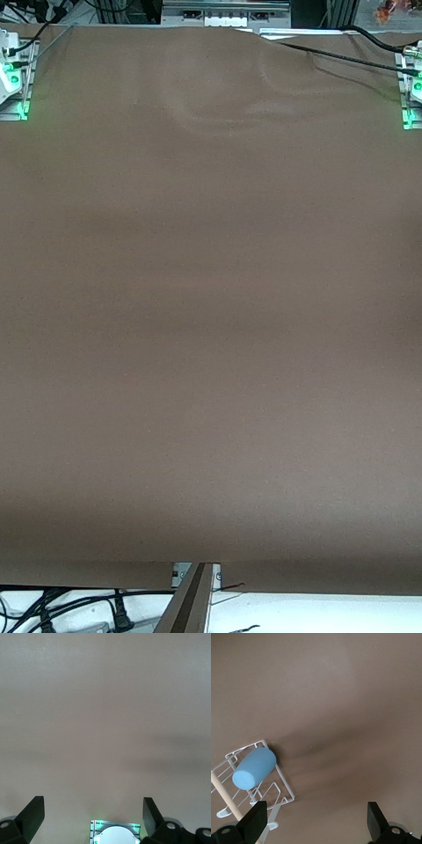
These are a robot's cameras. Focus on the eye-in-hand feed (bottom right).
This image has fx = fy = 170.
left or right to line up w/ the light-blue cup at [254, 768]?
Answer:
Left.
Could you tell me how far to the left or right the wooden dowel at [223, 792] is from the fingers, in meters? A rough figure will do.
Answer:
Left 0.22 meters.
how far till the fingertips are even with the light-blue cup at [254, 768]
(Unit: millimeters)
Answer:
229 millimeters.
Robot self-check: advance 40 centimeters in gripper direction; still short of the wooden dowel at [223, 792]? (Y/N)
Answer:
N.
